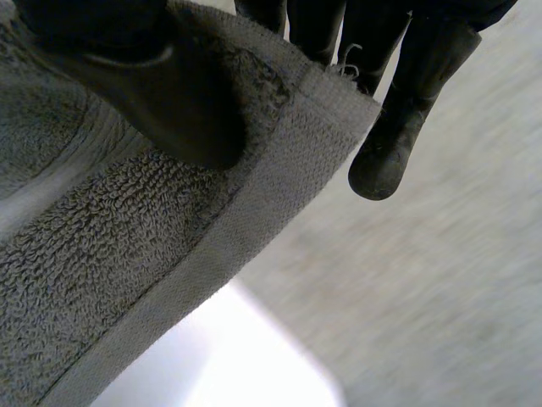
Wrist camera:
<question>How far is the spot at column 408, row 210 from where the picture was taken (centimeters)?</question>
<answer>approximately 54.2 centimeters</answer>
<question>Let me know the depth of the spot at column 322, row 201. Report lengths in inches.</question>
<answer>approximately 22.8 inches</answer>
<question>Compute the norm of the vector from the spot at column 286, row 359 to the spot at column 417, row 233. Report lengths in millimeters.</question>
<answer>approximately 298 millimeters</answer>
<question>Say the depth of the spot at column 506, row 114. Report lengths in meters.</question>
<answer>approximately 0.477 meters</answer>
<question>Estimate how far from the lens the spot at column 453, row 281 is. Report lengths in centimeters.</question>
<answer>approximately 54.4 centimeters</answer>
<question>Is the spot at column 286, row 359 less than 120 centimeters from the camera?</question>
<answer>yes</answer>
